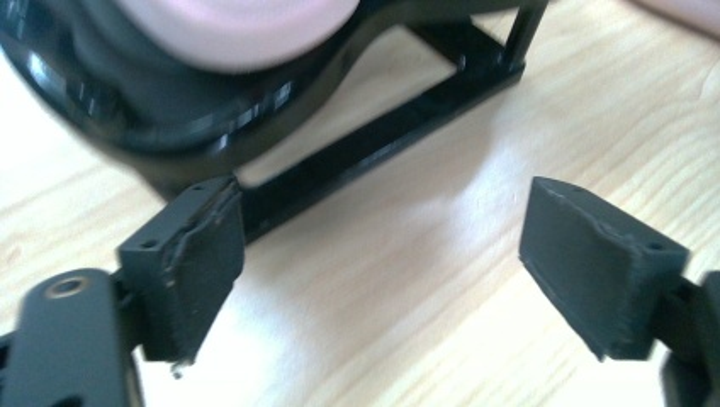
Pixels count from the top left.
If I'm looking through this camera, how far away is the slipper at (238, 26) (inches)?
4.7 in

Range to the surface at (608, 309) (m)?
0.074 m

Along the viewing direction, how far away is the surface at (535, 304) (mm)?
204 mm

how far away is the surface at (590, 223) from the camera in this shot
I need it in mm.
78 mm

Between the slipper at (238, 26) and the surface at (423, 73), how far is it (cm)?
20.0 cm

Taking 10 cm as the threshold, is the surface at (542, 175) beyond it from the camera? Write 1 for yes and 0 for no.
1

